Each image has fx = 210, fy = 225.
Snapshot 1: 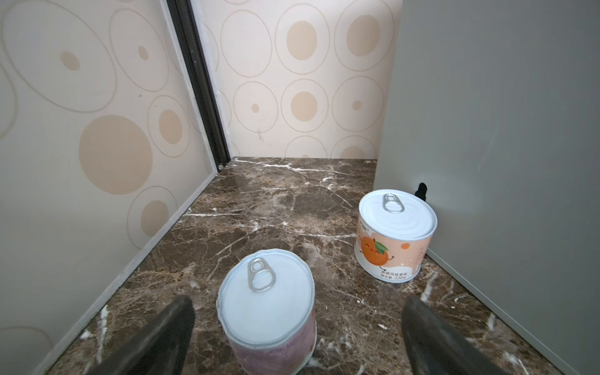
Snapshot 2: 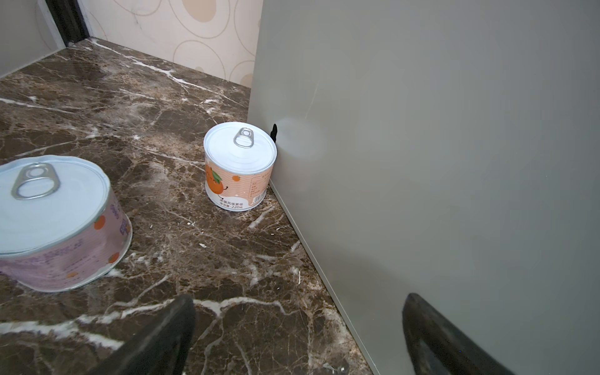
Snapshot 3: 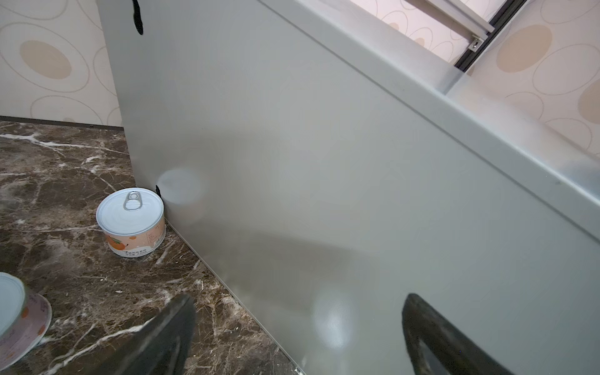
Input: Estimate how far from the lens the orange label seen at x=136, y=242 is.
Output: 291 mm
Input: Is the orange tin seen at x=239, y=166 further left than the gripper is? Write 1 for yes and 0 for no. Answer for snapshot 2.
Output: 1
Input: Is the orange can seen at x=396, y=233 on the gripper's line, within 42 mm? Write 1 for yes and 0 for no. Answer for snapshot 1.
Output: 0
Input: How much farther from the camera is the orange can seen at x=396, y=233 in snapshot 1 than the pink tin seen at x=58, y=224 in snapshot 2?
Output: 65 mm
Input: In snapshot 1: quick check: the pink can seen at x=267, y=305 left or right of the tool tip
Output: Left
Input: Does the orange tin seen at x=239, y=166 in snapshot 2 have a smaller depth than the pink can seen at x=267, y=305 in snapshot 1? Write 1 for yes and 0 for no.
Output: 0
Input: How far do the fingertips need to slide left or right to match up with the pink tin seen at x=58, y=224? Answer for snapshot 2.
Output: Left: 151 mm
